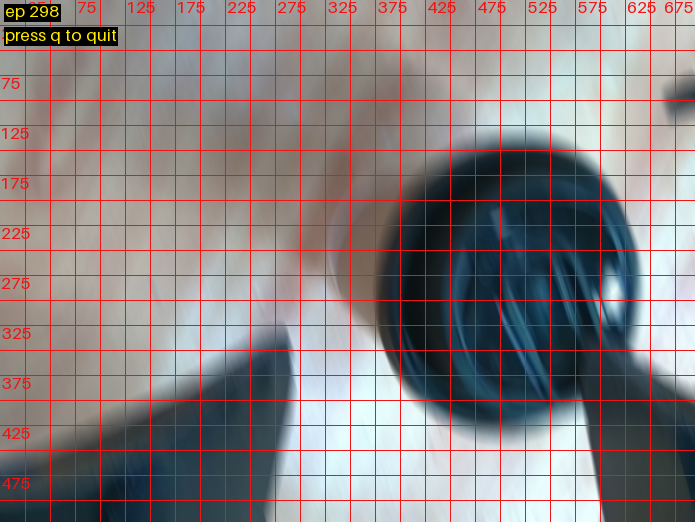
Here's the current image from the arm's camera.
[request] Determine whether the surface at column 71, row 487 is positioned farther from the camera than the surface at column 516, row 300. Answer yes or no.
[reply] No.
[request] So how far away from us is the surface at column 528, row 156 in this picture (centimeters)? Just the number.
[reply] 18
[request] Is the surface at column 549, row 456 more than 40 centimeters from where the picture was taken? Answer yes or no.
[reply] No.
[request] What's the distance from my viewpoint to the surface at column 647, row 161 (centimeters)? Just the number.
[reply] 32
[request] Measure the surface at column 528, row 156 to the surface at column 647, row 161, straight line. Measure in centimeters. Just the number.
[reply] 17
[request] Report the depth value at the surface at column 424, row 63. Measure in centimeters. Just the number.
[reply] 27
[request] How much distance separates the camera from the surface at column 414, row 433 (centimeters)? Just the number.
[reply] 29
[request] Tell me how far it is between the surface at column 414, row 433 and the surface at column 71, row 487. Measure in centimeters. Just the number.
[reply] 24
